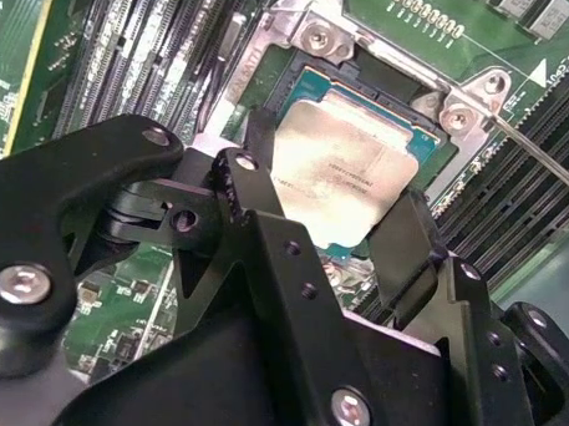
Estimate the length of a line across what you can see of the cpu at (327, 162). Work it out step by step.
Real size ≈ 4.3 cm
Edges: (275, 134), (397, 199)
Size in pixels = √((397 − 275)² + (199 − 134)²) = 138 px
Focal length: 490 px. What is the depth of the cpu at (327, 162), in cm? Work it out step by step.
Distance from the camera = focal length × real size ÷ size in pixels = 490 × 4.3 ÷ 138 = 15.3 cm
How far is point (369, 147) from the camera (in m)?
0.142
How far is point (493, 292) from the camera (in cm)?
18.6
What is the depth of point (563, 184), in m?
0.159
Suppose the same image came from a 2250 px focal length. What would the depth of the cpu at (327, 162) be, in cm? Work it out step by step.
Distance from the camera = focal length × real size ÷ size in pixels = 2250 × 4.3 ÷ 138 = 70.1 cm
